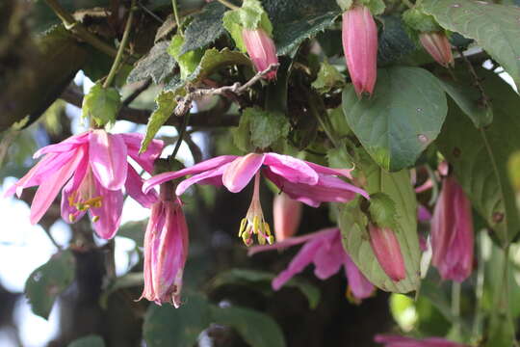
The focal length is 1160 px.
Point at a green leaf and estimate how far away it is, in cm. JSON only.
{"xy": [401, 229], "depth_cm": 56.1}
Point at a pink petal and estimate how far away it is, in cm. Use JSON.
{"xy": [188, 171], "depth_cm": 51.6}
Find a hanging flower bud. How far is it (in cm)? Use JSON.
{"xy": [165, 249], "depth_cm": 52.0}
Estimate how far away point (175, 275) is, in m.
0.517
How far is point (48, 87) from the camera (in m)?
0.597
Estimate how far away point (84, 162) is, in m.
0.545
